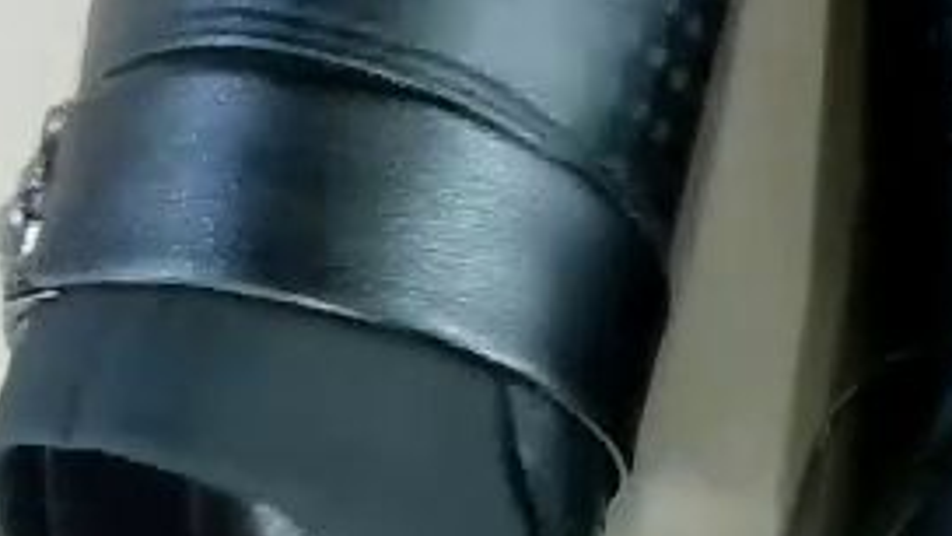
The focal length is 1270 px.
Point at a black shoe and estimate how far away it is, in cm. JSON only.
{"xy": [344, 218], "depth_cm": 10.7}
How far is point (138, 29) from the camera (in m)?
0.118
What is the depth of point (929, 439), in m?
0.136
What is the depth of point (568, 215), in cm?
11.6
